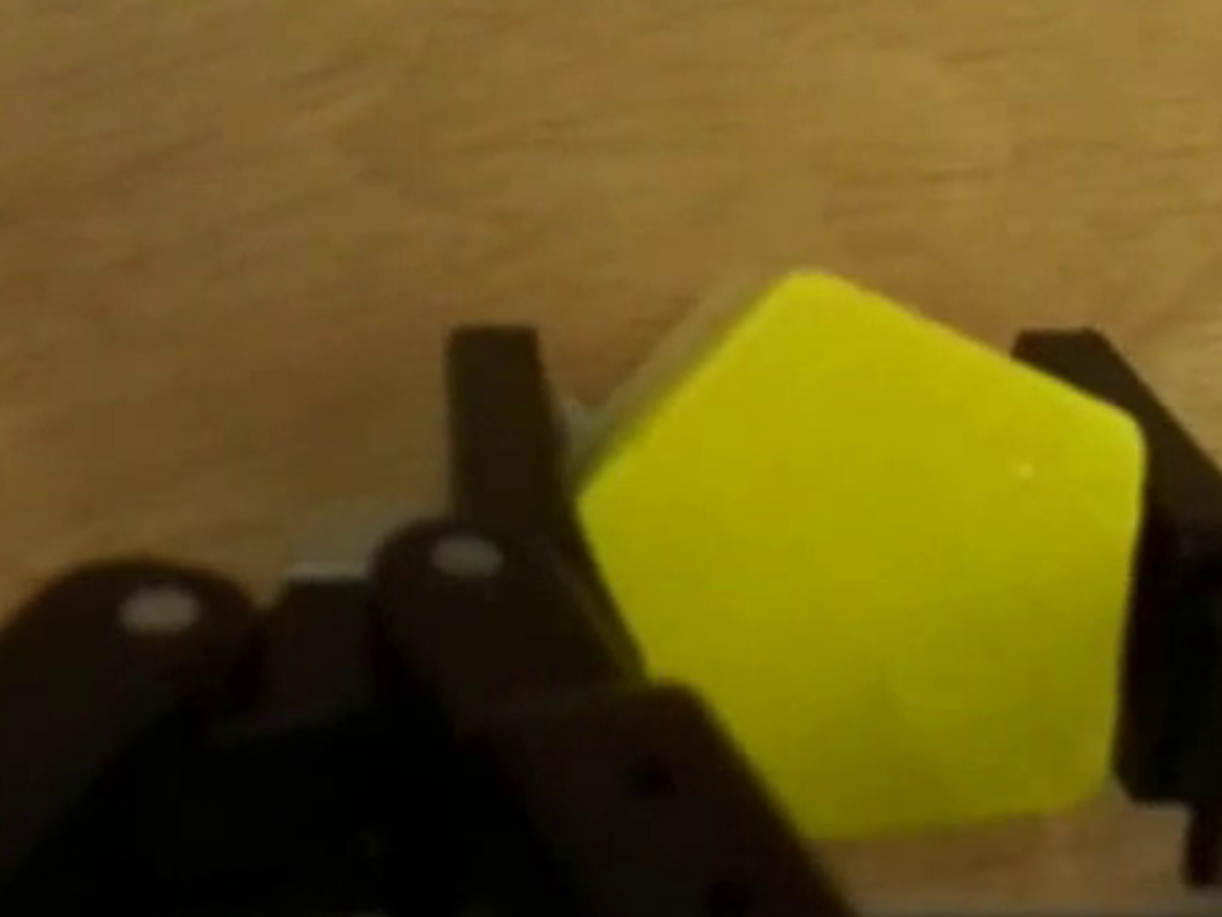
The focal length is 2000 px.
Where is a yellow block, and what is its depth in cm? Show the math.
Position in the image: (858, 504)
Opposite edges: (595, 451), (1116, 685)
Apparent span = √((1116 - 595)² + (685 - 451)²) = 571 px
True span ≈ 3.9 cm
Distance from the camera = focal length × true span / apparent span = 2000 × 3.9 / 571 = 13.7 cm
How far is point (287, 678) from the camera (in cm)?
12.0
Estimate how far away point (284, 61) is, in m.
0.18
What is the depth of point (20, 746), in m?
0.10
